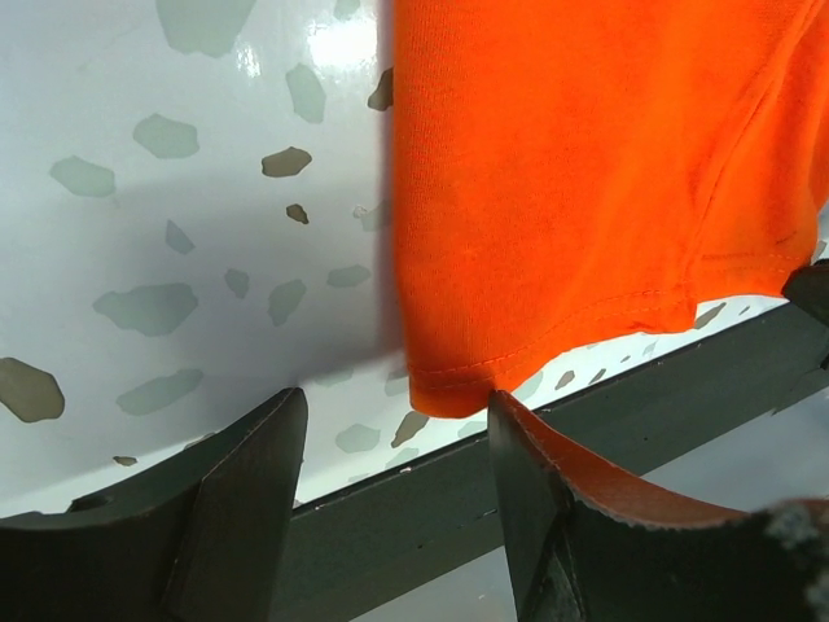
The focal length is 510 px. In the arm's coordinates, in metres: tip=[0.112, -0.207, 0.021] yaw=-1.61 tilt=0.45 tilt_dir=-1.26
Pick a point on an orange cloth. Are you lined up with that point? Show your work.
Orange cloth: pixel (612, 165)
Spot straight below the gripper: (377, 367)
Offset right in the image ≈ 0.069 m
Offset up in the image ≈ 0.058 m
Image right, in the arm's axes = (cos(yaw), sin(yaw)) = (cos(-1.61), sin(-1.61)) = (-0.039, -0.999)
Image up, in the arm's axes = (-sin(yaw), cos(yaw)) = (0.999, -0.039)
Move = offset right * image right + offset up * image up = 0.069 * (-0.039, -0.999) + 0.058 * (0.999, -0.039) = (0.055, -0.071) m
Target = tip + move = (0.112, -0.207) + (0.055, -0.071) = (0.167, -0.278) m
Length of the move = sqrt(0.055^2 + (-0.071)^2) = 0.090 m
Lined up (within 0.02 m)? 0.090 >= 0.02, so no
